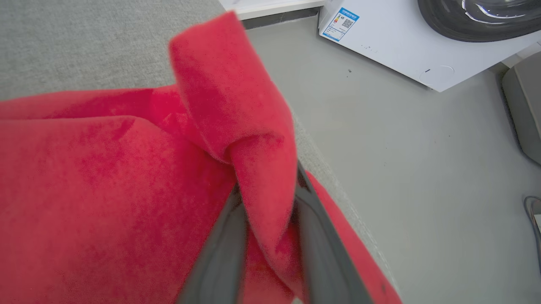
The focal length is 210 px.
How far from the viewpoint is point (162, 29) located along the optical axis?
0.160 metres

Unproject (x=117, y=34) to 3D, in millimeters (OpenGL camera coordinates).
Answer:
(-109, 82, -144)

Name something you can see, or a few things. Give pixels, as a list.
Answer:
- grey floor (422, 168)
- garment (105, 190)
- white washing machine (422, 42)

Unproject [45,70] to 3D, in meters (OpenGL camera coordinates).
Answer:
(-0.135, 0.047, -0.117)

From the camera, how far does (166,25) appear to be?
164mm

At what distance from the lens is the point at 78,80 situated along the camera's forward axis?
122mm

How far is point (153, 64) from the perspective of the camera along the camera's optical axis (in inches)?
5.71

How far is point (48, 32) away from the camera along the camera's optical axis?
12.6 centimetres

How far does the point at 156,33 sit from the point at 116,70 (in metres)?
0.047

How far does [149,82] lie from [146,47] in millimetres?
32

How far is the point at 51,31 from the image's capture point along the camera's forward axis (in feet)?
0.417

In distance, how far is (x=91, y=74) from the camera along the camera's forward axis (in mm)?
126

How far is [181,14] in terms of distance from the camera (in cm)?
17.5
